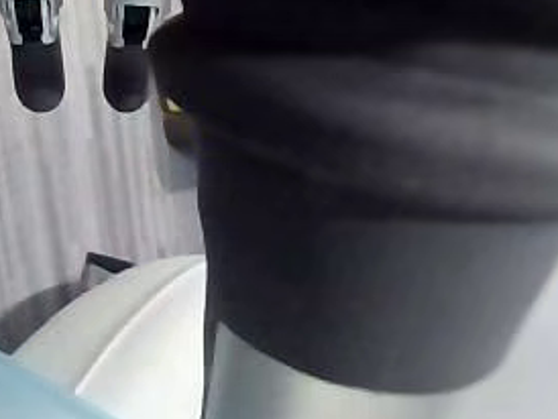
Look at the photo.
1. what is distance of the spot at pixel x=426, y=377 to the camera
Roughly is fine.
8 cm
2. What's the distance from my viewpoint to the spot at pixel x=208, y=208? Roughly is fine.
8 cm
3. Tell me: the spot at pixel x=72, y=234 or the spot at pixel x=269, y=403, which is nearer the camera?
The spot at pixel x=269, y=403
4. depth from camera for the spot at pixel x=143, y=57
Roughly is fine.
15 cm
